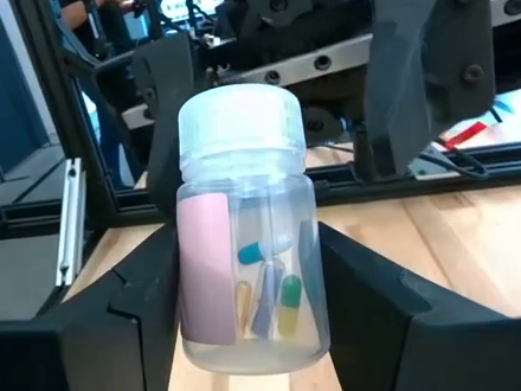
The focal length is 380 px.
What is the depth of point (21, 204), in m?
0.581
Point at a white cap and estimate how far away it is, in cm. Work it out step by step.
Location: (237, 117)
Opposite edges: (179, 128), (301, 121)
Span in the image = sqrt((301 - 179)^2 + (128 - 121)^2) = 122 px
Actual span ≈ 2.9 cm
Depth = focal length * actual span / span in the image = 380 * 2.9 / 122 = 9.0 cm
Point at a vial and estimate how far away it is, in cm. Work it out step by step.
Location: (252, 292)
Opposite edges: (179, 237), (315, 222)
Span in the image = sqrt((315 - 179)^2 + (237 - 222)^2) = 137 px
Actual span ≈ 3.1 cm
Depth = focal length * actual span / span in the image = 380 * 3.1 / 137 = 8.6 cm
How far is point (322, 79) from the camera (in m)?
0.153
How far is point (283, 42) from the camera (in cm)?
15.1
